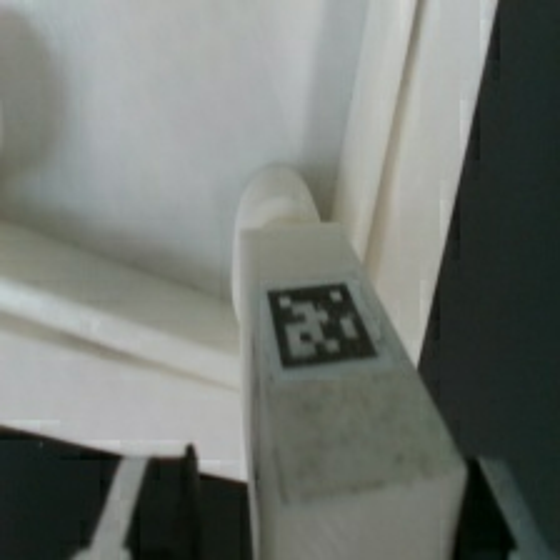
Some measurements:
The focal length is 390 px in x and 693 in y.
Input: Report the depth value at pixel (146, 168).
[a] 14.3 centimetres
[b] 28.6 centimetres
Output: [a] 14.3 centimetres
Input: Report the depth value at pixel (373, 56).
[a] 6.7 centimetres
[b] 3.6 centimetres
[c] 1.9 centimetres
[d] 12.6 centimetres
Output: [d] 12.6 centimetres
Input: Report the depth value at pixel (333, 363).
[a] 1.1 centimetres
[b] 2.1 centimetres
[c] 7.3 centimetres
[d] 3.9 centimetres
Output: [c] 7.3 centimetres
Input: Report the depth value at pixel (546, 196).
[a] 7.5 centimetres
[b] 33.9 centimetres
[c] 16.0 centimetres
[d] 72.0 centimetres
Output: [c] 16.0 centimetres
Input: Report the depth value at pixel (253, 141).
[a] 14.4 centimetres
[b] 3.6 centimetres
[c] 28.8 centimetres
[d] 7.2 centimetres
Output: [a] 14.4 centimetres
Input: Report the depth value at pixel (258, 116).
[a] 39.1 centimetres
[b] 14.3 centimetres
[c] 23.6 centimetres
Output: [b] 14.3 centimetres
